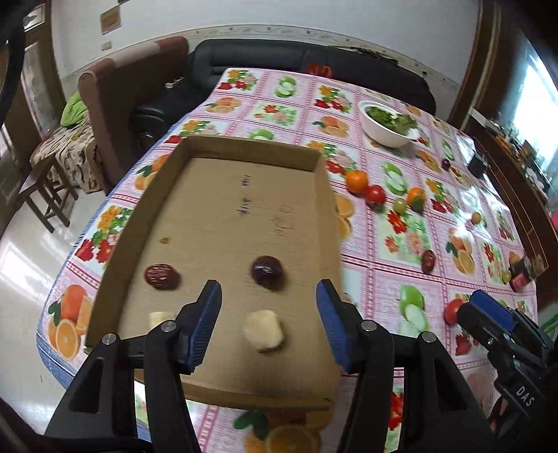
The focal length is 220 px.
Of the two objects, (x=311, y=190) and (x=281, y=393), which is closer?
(x=281, y=393)

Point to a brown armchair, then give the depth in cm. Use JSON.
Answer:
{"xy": [114, 91], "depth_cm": 78.8}

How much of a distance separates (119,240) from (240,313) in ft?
0.449

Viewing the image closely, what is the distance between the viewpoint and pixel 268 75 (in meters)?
0.459

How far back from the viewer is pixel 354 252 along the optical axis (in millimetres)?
234

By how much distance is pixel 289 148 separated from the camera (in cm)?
28.4

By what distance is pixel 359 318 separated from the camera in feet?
0.265

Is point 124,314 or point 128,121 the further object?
point 128,121

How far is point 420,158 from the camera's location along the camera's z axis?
1.253ft

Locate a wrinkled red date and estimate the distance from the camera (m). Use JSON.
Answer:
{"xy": [161, 276], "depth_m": 0.177}

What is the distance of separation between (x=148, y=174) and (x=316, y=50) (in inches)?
57.54

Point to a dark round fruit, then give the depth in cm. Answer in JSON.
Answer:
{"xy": [267, 273], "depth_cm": 18.3}

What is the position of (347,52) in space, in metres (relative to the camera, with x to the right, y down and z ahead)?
(0.556, -1.247, 1.058)

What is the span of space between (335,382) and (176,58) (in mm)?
1876

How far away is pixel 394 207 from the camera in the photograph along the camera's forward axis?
275 millimetres

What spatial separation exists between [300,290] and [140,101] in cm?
148.4

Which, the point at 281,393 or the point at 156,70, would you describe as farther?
the point at 156,70

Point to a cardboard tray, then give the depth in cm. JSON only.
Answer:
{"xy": [223, 150], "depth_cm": 29.5}

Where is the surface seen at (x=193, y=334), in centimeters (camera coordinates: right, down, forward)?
(-2.9, 4.1, 7.2)

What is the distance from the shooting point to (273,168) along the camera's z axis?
30.1 cm

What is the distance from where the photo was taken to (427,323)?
18.0cm

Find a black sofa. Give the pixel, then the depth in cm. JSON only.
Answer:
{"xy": [256, 55], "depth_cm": 111.1}
